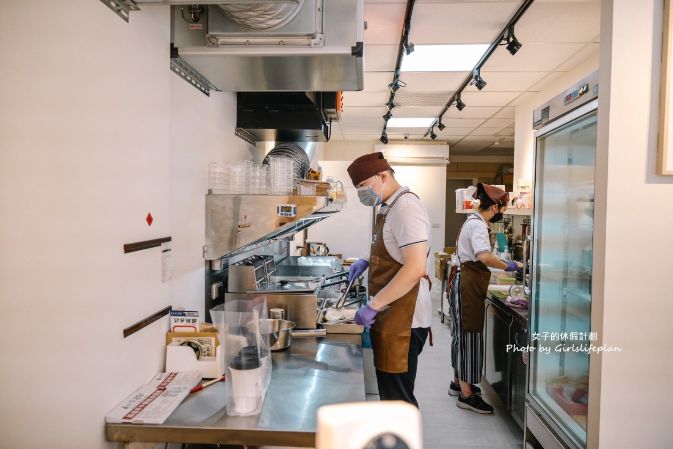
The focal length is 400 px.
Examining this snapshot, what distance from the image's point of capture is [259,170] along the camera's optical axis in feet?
7.34

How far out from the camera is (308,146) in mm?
3369

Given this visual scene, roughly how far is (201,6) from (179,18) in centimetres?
11

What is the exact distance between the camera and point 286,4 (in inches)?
59.7

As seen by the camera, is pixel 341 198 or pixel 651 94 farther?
pixel 341 198

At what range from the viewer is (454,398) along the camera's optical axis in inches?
131

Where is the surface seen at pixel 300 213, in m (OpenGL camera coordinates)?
(-0.19, 0.06, -2.11)

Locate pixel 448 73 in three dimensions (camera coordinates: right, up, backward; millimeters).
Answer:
(1084, 1452, -3850)

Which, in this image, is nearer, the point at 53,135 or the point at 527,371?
the point at 53,135

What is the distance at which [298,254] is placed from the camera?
5699 millimetres

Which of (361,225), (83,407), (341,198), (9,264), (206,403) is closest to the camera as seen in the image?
(9,264)

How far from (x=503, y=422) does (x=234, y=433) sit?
8.06 feet

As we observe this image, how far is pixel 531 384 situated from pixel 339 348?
121 centimetres

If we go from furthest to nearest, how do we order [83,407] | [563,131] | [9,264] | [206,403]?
[563,131]
[206,403]
[83,407]
[9,264]

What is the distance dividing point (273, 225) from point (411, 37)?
75.9 inches

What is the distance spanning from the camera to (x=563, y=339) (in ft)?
7.01

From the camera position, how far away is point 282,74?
1.88m

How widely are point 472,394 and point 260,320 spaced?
2.36 meters

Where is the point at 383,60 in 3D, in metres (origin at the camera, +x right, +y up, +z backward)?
(0.42, 1.46, -3.56)

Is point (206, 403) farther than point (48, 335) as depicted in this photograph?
Yes

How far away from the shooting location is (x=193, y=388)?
1.50 metres

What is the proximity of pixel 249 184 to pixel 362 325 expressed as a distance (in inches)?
39.7

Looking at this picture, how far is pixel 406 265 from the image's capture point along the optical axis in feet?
6.61
